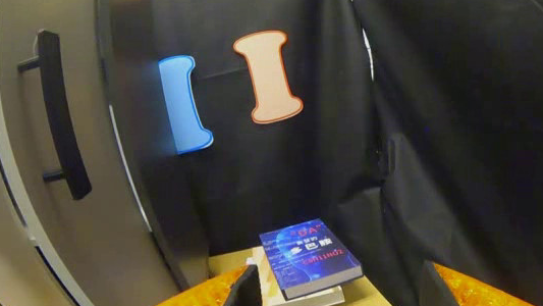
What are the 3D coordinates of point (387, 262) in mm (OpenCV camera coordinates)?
(156, 179, 417)

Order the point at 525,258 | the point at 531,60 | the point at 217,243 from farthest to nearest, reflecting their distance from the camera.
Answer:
the point at 217,243 → the point at 525,258 → the point at 531,60

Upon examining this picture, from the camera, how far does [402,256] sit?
40.0 centimetres

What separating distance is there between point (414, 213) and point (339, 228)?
112 millimetres

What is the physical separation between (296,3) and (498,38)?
26.1cm

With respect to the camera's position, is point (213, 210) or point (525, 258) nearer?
point (525, 258)

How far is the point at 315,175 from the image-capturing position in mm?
428

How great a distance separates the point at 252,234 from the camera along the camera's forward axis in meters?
0.424

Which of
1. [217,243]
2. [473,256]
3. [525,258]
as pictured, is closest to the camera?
[525,258]

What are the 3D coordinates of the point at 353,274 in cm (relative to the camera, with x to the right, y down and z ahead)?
(6.1, 11.3, 24.2)

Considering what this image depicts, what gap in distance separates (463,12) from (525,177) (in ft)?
0.572

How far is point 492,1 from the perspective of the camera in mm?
173

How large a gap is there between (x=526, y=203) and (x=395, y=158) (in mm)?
175

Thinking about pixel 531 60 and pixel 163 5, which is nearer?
pixel 531 60

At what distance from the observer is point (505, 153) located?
23.4 centimetres

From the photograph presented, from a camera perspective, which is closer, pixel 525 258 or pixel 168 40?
pixel 525 258

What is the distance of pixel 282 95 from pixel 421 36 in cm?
18.4

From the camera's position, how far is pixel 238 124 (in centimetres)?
38.9

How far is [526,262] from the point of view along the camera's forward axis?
0.252 meters

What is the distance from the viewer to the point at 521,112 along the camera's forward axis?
19.9 cm

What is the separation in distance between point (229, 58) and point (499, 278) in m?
0.445

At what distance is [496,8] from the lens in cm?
17.3

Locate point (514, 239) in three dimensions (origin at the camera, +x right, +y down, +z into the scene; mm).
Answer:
(244, 108, 258)
